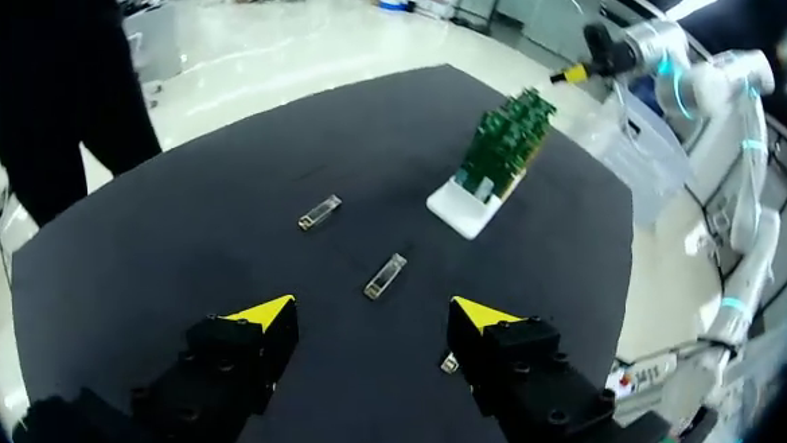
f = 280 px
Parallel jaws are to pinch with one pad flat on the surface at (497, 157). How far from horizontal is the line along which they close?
Roughly 0 degrees.
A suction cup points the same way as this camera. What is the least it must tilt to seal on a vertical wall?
Roughly 50 degrees.
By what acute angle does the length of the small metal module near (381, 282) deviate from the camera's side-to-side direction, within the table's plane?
Roughly 55 degrees.
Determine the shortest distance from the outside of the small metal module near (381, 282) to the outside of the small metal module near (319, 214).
Roughly 8.9 cm.
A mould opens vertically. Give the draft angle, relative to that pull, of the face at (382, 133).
Roughly 90 degrees.
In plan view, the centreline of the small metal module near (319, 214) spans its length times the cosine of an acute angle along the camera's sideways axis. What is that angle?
Roughly 53 degrees.
